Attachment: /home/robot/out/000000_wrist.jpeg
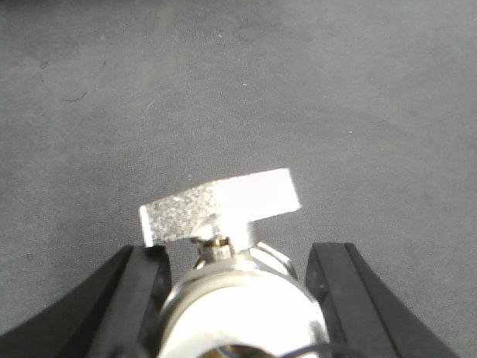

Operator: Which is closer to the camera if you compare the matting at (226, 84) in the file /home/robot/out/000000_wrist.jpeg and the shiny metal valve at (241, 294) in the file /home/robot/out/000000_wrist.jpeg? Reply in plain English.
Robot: Checking the matting at (226, 84) in the file /home/robot/out/000000_wrist.jpeg against the shiny metal valve at (241, 294) in the file /home/robot/out/000000_wrist.jpeg, the one with less depth is the shiny metal valve.
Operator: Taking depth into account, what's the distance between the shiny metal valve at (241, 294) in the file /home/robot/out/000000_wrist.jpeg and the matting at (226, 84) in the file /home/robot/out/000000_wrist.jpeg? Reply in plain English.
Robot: The distance of the shiny metal valve at (241, 294) in the file /home/robot/out/000000_wrist.jpeg from the matting at (226, 84) in the file /home/robot/out/000000_wrist.jpeg is about 0.507 m.
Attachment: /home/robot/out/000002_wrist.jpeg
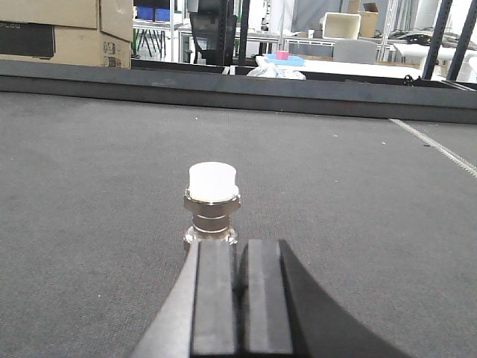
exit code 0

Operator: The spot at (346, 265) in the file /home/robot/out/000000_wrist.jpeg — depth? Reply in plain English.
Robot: Seen from the camera, the spot at (346, 265) in the file /home/robot/out/000000_wrist.jpeg lies at a depth of 0.099 m.
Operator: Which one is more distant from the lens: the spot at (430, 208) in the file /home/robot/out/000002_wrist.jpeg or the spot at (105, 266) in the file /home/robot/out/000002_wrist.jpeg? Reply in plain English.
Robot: When the spot at (430, 208) in the file /home/robot/out/000002_wrist.jpeg and the spot at (105, 266) in the file /home/robot/out/000002_wrist.jpeg are compared by camera distance, the farther is the spot at (430, 208) in the file /home/robot/out/000002_wrist.jpeg.
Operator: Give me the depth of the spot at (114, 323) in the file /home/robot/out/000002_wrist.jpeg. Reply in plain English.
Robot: The spot at (114, 323) in the file /home/robot/out/000002_wrist.jpeg lies at roughly 0.280 m from the camera.
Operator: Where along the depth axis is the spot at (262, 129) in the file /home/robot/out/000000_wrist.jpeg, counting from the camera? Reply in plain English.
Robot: The spot at (262, 129) in the file /home/robot/out/000000_wrist.jpeg is at a depth of 0.518 m.
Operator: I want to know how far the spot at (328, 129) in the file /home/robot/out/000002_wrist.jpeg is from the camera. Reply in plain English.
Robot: From the lens, the spot at (328, 129) in the file /home/robot/out/000002_wrist.jpeg is about 0.815 m away.
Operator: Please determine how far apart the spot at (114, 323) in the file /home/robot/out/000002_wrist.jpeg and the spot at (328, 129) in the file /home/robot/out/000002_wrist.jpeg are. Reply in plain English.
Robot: A string stretched from the spot at (114, 323) in the file /home/robot/out/000002_wrist.jpeg to the spot at (328, 129) in the file /home/robot/out/000002_wrist.jpeg would measure 0.643 m.
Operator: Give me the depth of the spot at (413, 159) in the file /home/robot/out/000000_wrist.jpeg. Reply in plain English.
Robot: In camera coordinates, the spot at (413, 159) in the file /home/robot/out/000000_wrist.jpeg has a depth of 0.482 m.
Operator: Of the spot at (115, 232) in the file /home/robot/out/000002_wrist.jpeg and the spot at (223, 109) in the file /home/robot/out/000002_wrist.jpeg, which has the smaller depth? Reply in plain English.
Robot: Between the spot at (115, 232) in the file /home/robot/out/000002_wrist.jpeg and the spot at (223, 109) in the file /home/robot/out/000002_wrist.jpeg, the one that comes first in depth is the spot at (115, 232) in the file /home/robot/out/000002_wrist.jpeg.
